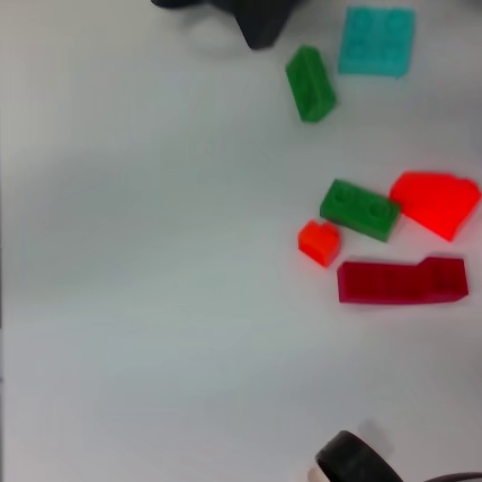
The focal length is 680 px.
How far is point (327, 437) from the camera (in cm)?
27.4
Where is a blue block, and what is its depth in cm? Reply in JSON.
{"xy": [377, 38], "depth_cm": 32.5}
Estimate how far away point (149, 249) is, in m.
0.320
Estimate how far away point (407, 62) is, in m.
0.318
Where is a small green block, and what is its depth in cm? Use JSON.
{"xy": [350, 205], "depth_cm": 29.7}
